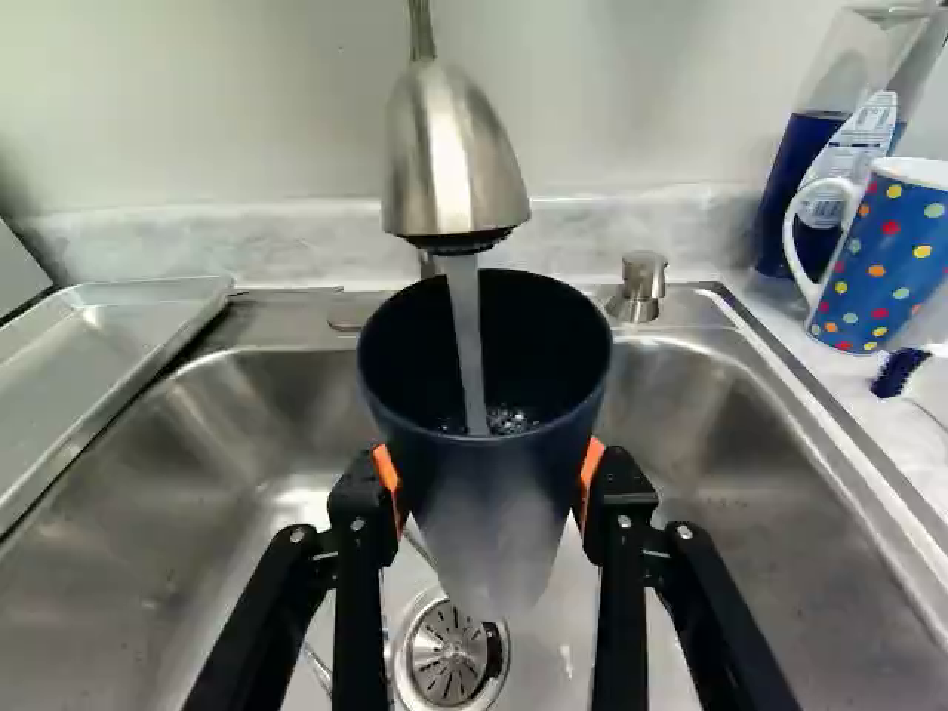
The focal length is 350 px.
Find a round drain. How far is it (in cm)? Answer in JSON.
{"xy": [452, 658], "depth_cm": 34.2}
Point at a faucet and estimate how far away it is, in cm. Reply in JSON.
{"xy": [633, 304], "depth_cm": 35.7}
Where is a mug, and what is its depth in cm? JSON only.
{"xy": [890, 258], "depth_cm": 25.6}
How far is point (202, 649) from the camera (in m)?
0.33
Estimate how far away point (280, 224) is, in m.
0.41
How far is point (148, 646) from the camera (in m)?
0.30
